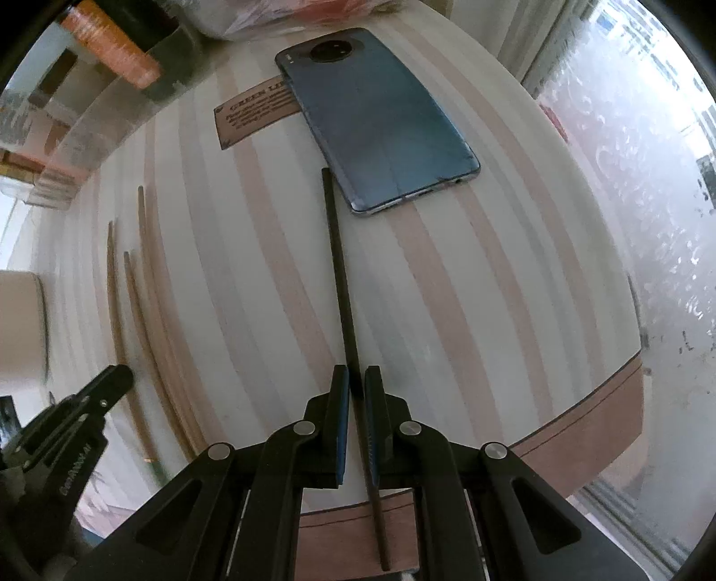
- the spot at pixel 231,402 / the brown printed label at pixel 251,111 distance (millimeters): 192
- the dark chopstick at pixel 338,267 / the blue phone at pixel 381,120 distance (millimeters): 92
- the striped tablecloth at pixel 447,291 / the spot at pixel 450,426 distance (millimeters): 71
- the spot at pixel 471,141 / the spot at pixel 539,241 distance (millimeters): 71
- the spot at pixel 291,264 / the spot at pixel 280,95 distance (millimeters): 126
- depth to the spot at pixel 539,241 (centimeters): 12.7
